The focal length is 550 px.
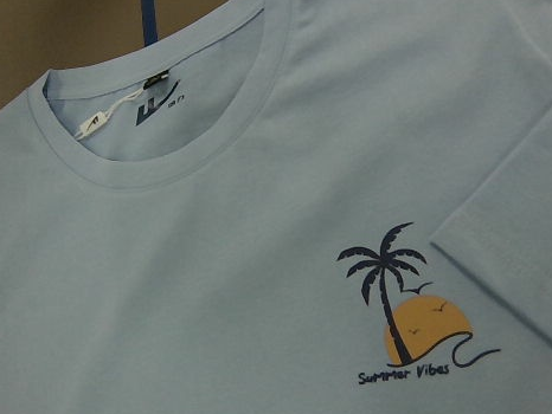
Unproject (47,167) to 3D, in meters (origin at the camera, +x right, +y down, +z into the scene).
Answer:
(-0.150, -0.026, 0.355)

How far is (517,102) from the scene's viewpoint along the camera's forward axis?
263 millimetres

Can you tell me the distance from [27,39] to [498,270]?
13.86 inches

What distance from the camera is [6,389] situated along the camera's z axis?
1.055 ft

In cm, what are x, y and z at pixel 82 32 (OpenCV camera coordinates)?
(-13.6, -12.3, 37.6)

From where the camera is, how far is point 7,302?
1.110 ft

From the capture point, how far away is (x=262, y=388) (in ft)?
0.89

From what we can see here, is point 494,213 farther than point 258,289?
No

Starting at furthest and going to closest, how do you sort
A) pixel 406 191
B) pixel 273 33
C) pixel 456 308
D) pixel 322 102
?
pixel 273 33 > pixel 322 102 > pixel 406 191 > pixel 456 308

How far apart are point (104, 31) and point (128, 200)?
128 mm

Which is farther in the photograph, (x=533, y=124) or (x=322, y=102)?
(x=322, y=102)

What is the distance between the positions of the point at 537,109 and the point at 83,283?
261 millimetres

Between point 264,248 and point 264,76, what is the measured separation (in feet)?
0.33

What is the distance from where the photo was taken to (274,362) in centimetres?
27.1

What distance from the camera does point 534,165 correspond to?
9.94 inches

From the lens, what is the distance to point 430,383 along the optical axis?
0.802 feet

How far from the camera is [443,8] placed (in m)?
0.29

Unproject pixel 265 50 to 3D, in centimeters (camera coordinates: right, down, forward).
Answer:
(-0.6, -9.2, 31.9)

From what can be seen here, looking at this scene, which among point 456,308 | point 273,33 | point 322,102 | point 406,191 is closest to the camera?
point 456,308

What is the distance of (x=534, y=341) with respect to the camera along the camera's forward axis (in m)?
0.23

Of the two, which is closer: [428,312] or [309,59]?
[428,312]

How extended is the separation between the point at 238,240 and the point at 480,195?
0.12 metres

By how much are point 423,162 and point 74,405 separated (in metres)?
0.23
